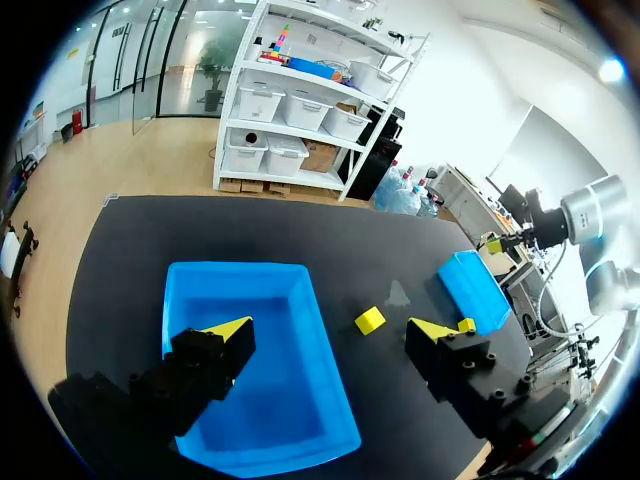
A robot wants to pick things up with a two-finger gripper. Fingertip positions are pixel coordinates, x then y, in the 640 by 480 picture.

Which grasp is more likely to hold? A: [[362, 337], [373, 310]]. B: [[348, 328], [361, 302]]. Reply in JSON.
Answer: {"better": "A", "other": "slips"}

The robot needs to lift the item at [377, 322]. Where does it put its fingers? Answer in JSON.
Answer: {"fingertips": [[358, 341], [374, 305]]}

